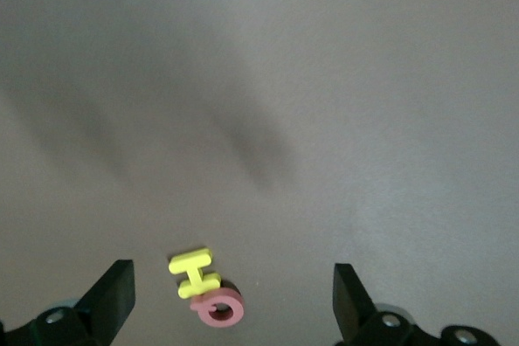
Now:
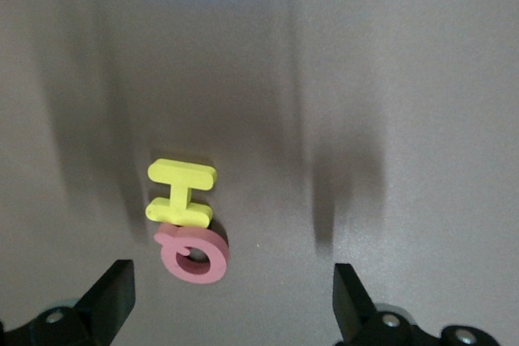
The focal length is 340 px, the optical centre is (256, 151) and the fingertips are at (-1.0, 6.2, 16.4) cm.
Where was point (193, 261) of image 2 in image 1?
[221, 312]
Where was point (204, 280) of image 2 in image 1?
[233, 321]
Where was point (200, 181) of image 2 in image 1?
[203, 260]
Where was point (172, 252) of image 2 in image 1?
[205, 312]
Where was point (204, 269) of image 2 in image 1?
[230, 314]
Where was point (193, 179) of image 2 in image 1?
[198, 261]
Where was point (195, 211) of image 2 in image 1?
[208, 280]
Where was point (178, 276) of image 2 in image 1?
[216, 326]
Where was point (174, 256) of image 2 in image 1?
[208, 314]
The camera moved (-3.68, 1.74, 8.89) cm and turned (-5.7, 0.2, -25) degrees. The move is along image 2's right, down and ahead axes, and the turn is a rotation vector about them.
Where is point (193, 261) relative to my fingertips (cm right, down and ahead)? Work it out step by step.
In image 1: (221, 312)
Lens distortion: small
With the camera's turn undone = (221, 312) rotated by (5.7, -0.2, 25) degrees = (166, 245)
Parallax in x = 166 - 193 = -27 px
Pixels from centre = 166 - 256 = -90 px
Depth = (focal length · move right - pixels from centre · move ahead) / parallax = (340 · (-3.68) - (-90) · 8.89) / (-27) = (-1251.2 - (-800.1)) / (-27) = -451.1 / (-27) = 16.7 cm
Right of the camera = (x - centre x) · depth / focal length = (193 - 256) · 16.7 / 340 = -3.1 cm
Down from the camera = (y - centre y) · depth / focal length = (261 - 151) · 16.7 / 340 = 5.4 cm
From the fingertips = (right, down, depth) - fingertips = (-3.1, 5.4, 16.7) - (-1.0, 6.2, 16.4) = (-2.1, -0.8, 0.3) cm
If I closed now, would that point be between the fingertips? maybe
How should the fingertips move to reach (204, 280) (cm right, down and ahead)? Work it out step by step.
In image 1: (233, 321)
Lens distortion: small
With the camera's turn undone = (233, 321) rotated by (5.7, -0.2, 25) degrees = (173, 257)
Parallax in x = 173 - 204 = -31 px
Pixels from centre = 173 - 256 = -83 px
Depth = (focal length · move right - pixels from centre · move ahead) / parallax = (340 · (-3.68) - (-83) · 8.89) / (-31) = (-1251.2 - (-737.87)) / (-31) = -513.33 / (-31) = 16.6 cm
Right of the camera = (x - centre x) · depth / focal length = (204 - 256) · 16.6 / 340 = -2.5 cm
Down from the camera = (y - centre y) · depth / focal length = (280 - 151) · 16.6 / 340 = 6.3 cm
From the fingertips = (right, down, depth) - fingertips = (-2.5, 6.3, 16.6) - (-1.0, 6.2, 16.4) = (-1.5, 0.1, 0.2) cm
If I closed now, would that point be between the fingertips? yes
